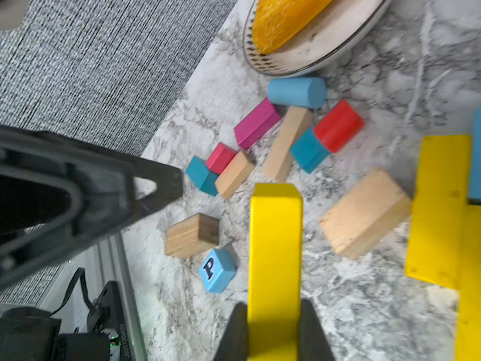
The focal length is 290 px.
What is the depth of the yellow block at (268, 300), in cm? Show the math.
Physical size ≈ 1.4 cm
Edges: (248, 300), (300, 301)
Apparent size = √((300 − 248)² + (301 − 300)²) = 52 px
Distance = focal length × physical size / apparent size = 290 × 1.4 / 52 = 7.8 cm
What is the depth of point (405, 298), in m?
0.191
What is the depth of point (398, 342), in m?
0.185
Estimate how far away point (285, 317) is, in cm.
7.8
